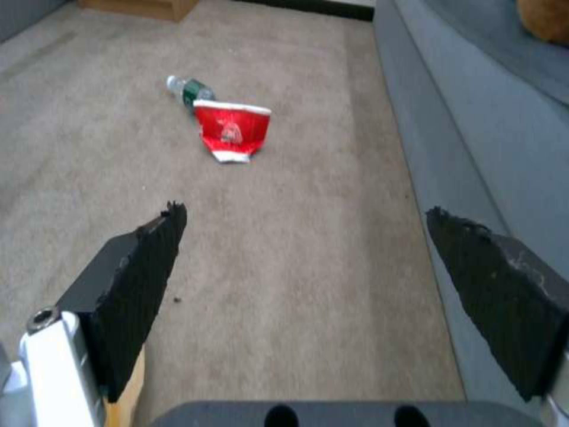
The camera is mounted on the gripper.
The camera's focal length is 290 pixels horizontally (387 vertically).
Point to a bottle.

(188, 90)

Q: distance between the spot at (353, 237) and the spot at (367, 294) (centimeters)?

Approximately 10.0 centimeters.

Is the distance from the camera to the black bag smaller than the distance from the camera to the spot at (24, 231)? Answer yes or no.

I can't answer that: there isn't a black bag in the photo.

